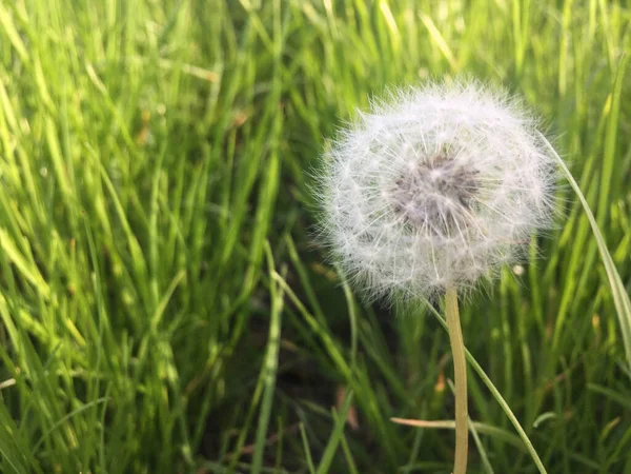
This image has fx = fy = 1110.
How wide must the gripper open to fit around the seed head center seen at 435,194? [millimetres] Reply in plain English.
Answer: Best guess: 16 millimeters.
